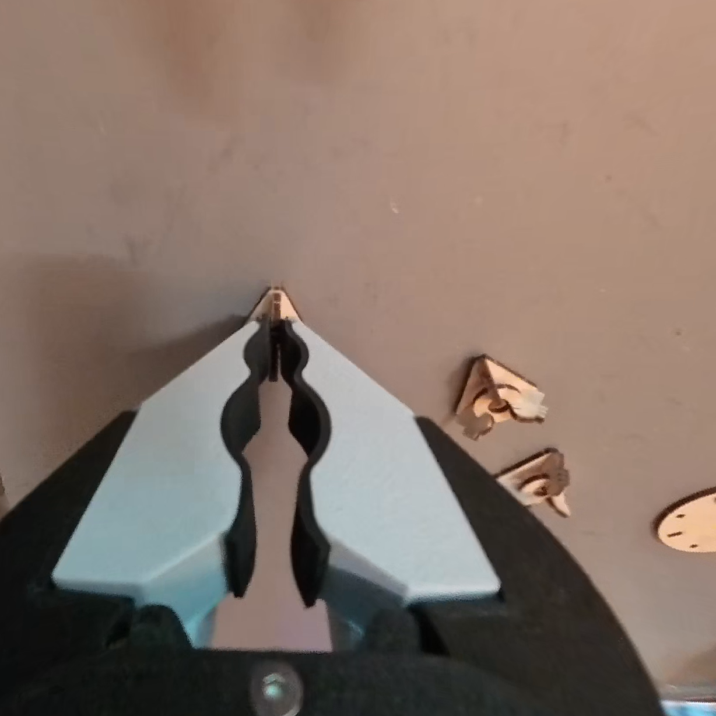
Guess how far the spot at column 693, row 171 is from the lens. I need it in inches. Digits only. 5.6
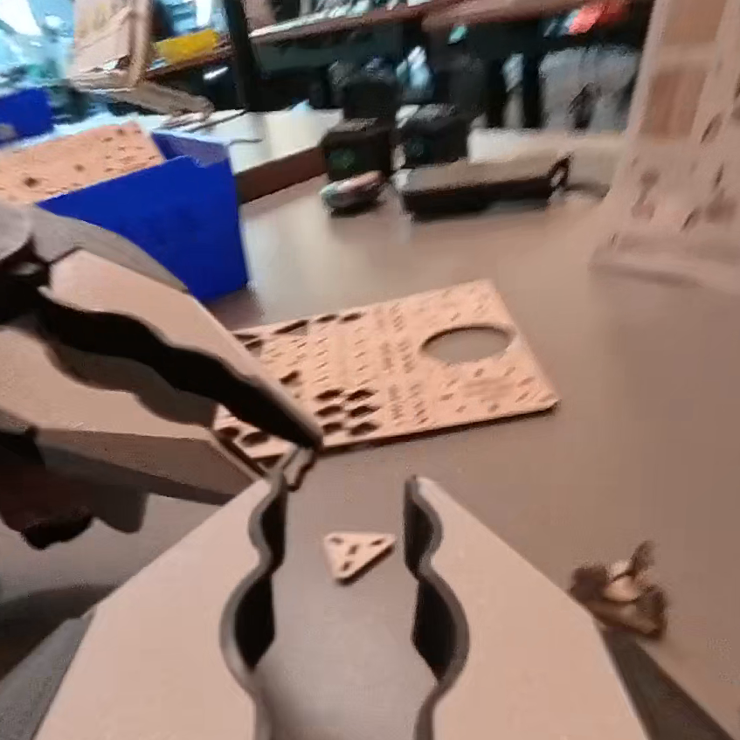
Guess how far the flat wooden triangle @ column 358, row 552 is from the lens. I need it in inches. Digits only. 10.7
